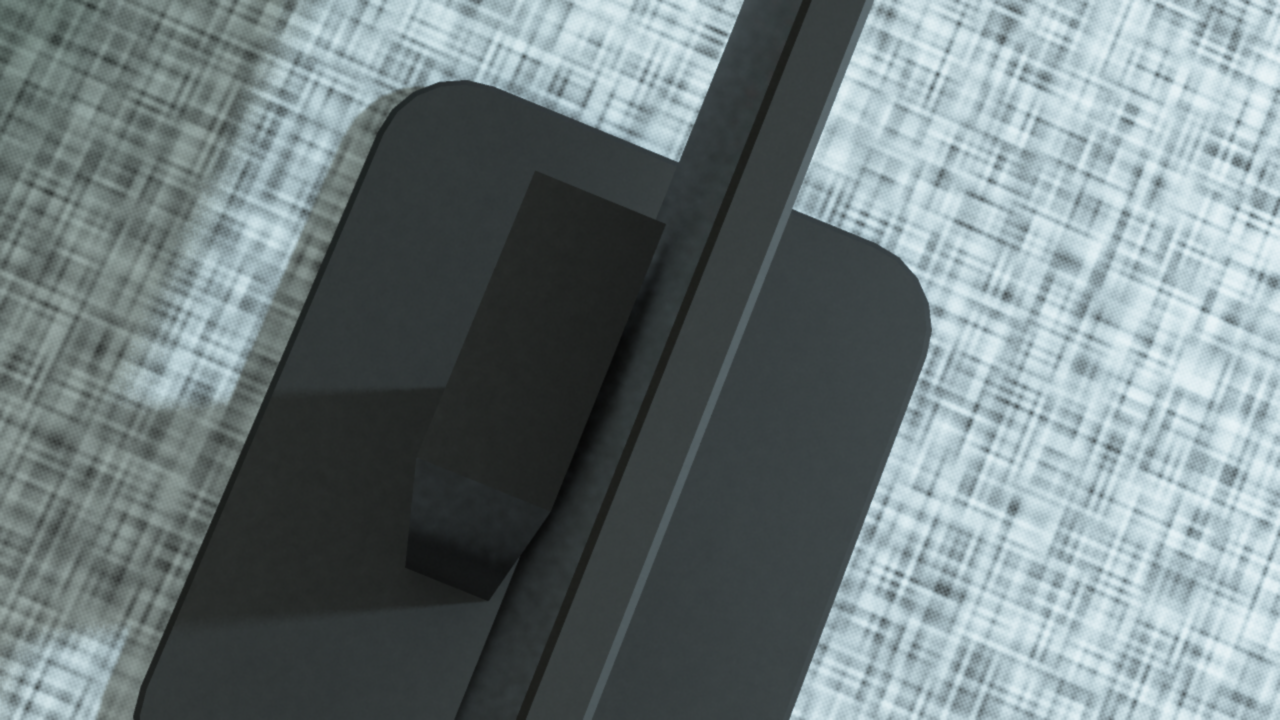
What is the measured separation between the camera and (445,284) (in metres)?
0.72

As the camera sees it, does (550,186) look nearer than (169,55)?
Yes

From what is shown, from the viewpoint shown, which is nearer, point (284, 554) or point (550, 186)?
point (550, 186)

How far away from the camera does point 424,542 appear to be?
59.9 centimetres

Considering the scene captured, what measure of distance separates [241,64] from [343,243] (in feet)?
0.21

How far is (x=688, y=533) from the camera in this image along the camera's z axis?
712mm

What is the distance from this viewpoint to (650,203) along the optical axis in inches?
28.56

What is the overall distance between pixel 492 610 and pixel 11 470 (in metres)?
0.14

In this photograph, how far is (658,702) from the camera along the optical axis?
2.310 ft

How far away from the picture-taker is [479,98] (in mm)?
725

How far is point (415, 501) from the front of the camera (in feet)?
1.68

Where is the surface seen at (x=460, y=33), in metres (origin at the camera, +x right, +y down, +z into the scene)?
(-0.052, -0.095, 0.738)

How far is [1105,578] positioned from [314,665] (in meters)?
0.23

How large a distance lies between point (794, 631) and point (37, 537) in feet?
0.70

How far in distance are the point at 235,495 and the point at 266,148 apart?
102 mm

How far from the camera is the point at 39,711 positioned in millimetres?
697

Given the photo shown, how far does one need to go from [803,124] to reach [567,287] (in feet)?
0.49

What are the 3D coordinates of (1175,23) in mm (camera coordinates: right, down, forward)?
(161, -101, 760)

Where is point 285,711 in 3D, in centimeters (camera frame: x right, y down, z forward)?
(-9.7, 9.6, 69.4)

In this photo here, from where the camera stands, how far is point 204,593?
2.285 feet
